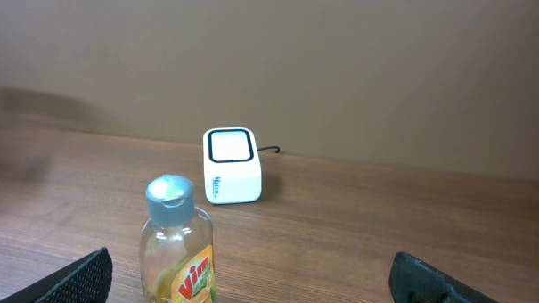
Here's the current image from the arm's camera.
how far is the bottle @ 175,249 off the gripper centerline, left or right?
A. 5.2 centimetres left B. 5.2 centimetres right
A
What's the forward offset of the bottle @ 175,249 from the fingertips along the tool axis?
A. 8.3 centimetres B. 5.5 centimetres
A
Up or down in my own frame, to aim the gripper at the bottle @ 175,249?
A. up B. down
B
